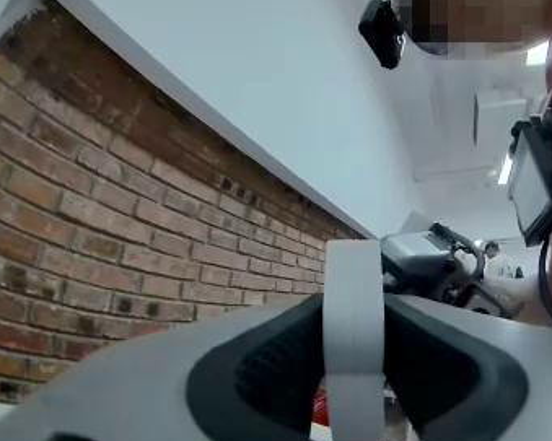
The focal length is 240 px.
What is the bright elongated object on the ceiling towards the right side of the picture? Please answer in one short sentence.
It is a ceiling light.
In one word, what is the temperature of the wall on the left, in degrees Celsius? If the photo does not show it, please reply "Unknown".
Unknown
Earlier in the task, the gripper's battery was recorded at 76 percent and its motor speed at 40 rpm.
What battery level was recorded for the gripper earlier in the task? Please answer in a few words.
76 percent
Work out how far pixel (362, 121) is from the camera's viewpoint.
58 in from the camera.
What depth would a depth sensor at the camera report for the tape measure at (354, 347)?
It's about 4 in away.
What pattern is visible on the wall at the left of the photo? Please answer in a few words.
Rows of bricks with mortar lines
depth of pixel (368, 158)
Roughly 62 in.
